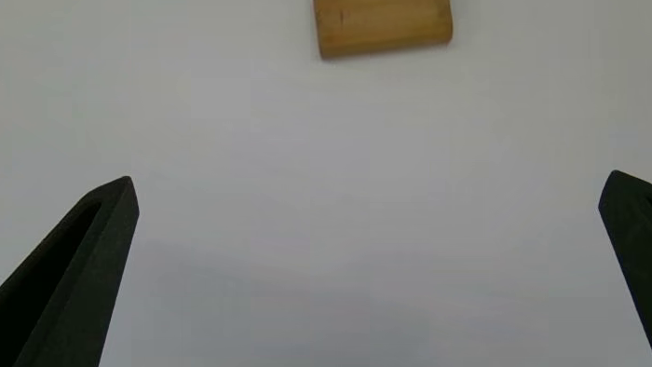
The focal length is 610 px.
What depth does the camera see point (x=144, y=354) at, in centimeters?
30.4 centimeters.
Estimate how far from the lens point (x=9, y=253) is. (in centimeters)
29.7 centimeters.
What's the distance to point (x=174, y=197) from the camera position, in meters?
0.319 meters.
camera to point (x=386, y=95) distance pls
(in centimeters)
34.8 centimeters.
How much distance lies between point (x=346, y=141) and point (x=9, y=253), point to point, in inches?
7.5 inches.
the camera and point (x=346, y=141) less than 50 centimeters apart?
Yep.
